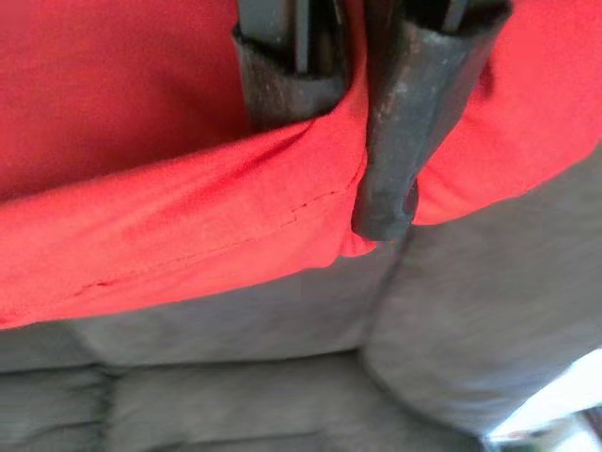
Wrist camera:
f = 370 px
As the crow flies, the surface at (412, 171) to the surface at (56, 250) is 6.4 cm.
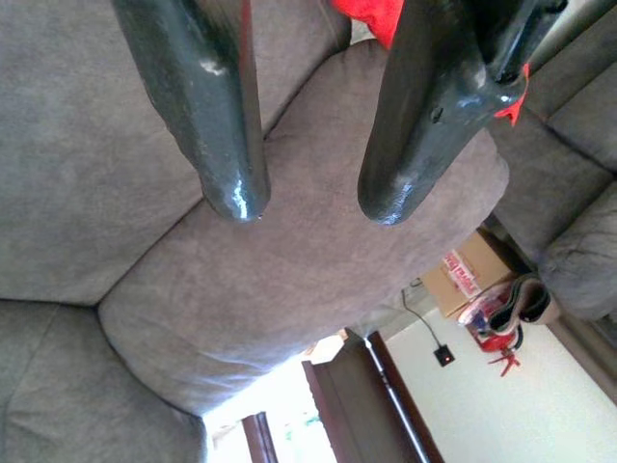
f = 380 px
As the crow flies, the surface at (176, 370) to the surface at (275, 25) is 45.2 cm.
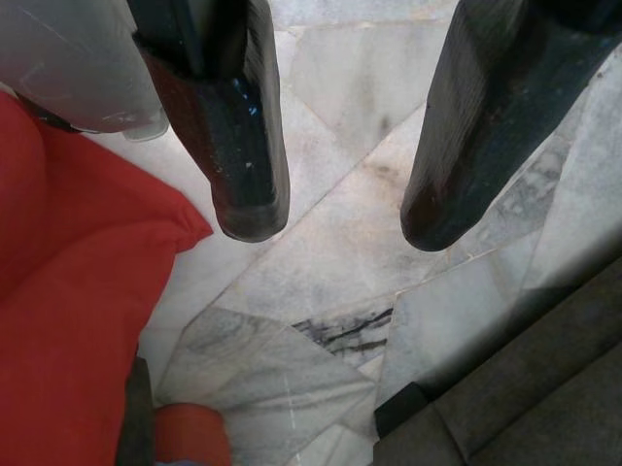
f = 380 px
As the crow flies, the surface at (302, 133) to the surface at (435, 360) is 59.4 cm.
